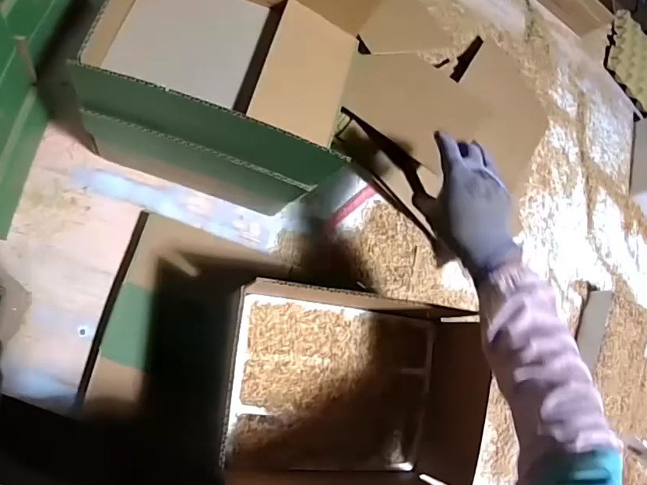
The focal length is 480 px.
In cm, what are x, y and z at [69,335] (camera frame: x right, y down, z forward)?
(-30.8, 11.0, 51.6)

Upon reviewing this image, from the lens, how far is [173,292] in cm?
53.0

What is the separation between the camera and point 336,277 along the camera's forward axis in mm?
636

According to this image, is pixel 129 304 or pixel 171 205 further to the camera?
pixel 171 205

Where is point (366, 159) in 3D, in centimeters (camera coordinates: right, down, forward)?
(6.0, -11.3, 65.0)

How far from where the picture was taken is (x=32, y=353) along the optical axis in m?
0.501

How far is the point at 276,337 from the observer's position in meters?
0.485

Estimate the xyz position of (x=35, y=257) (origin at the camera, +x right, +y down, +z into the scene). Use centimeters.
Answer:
(-35.4, 1.1, 51.7)

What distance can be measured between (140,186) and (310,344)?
0.299 metres

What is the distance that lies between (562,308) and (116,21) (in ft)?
2.694

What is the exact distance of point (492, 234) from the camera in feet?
1.352

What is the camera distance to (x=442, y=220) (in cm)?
44.1

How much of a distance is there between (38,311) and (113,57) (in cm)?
32.2

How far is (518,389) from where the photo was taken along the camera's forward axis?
36.9 centimetres

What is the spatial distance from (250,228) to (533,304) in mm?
375

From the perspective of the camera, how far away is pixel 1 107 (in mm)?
401

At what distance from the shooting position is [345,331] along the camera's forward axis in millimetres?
516

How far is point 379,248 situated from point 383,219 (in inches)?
1.67

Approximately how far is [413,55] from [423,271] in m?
0.341
